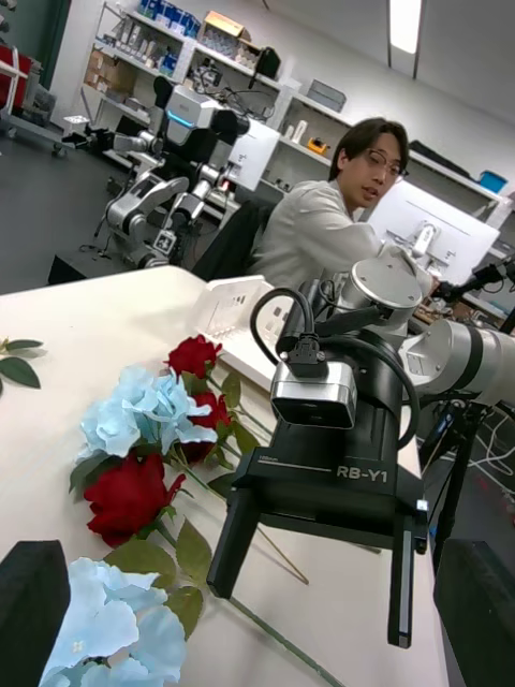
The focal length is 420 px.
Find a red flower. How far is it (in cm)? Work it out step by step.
Location: (120, 501)
Endpoints: (92, 530), (163, 464)
Span in pixels = sqrt((163 - 92)^2 + (530 - 464)^2) = 97 px
True span ≈ 8.3 cm
Distance = focal length * true span / span in pixels = 420 * 8.3 / 97 = 35.9 cm
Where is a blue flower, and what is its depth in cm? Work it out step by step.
Location: (161, 645)
Endpoints: (152, 673), (171, 612)
Span in pixels = sqrt((171 - 152)^2 + (673 - 612)^2) = 64 px
True span ≈ 3.6 cm
Distance = focal length * true span / span in pixels = 420 * 3.6 / 64 = 23.6 cm
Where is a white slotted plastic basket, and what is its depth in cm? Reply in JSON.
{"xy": [222, 311], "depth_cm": 84.6}
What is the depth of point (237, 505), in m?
0.271
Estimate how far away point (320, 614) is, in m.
0.411
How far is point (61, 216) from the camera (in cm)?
345.4
